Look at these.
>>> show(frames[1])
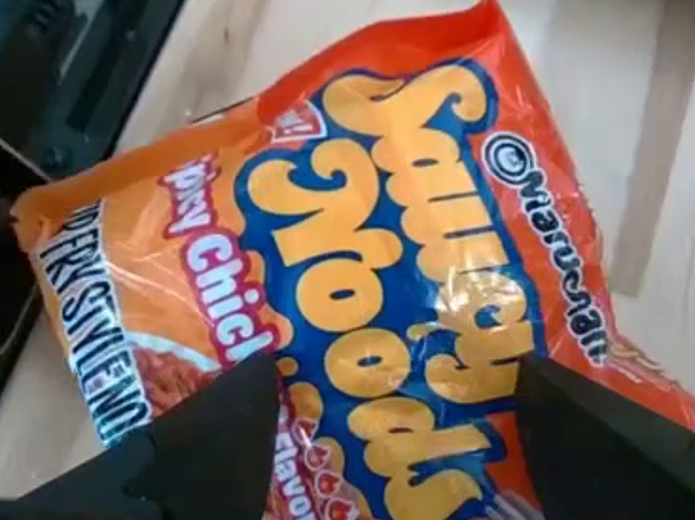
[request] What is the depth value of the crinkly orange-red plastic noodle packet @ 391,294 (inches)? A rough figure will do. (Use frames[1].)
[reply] 4
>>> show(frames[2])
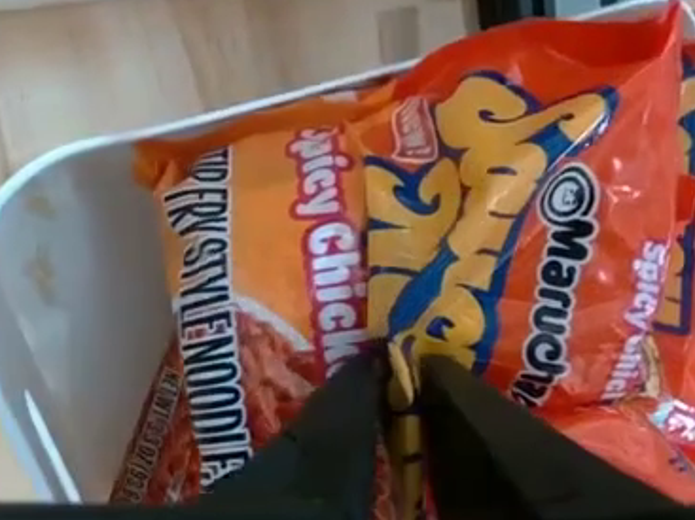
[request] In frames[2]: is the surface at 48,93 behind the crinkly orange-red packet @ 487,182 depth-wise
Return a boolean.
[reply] True
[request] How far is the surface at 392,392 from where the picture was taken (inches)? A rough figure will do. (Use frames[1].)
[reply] 4
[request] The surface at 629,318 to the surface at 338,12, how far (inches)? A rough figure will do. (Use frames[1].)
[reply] 4
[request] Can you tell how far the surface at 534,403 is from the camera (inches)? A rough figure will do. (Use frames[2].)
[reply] 4
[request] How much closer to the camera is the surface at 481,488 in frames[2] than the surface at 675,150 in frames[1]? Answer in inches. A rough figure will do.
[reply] 3
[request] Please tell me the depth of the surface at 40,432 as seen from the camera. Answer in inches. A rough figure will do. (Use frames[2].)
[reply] 6
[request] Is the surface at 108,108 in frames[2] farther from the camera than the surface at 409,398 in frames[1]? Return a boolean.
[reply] True
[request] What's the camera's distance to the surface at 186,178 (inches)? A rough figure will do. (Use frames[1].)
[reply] 4
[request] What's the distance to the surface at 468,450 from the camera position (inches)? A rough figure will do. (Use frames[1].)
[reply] 4
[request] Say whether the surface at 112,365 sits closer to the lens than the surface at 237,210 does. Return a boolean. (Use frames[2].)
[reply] False
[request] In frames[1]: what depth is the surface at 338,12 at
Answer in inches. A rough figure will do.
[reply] 6
